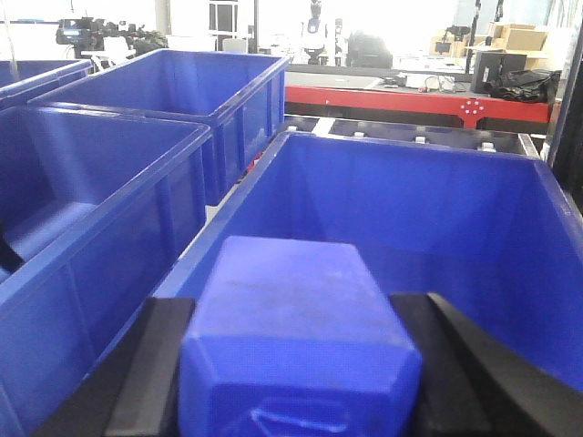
How far into the scene is the spot at 243,74, counting from the camera (inches)? Just the number. 42.7
The spot at 138,100 nearer to the lens than the spot at 21,338? (yes/no) No.
Does the gap between the lens and the spot at 235,374 exceed 3.5 in? (yes/no) No.
How far from the spot at 459,421 is the spot at 21,338 (inches)? Just the number. 15.0
Depth of the spot at 348,401 from the viewer (inches)? Just the number. 2.7
What's the depth of the spot at 459,421 in this frame (inches)? Just the number. 2.7
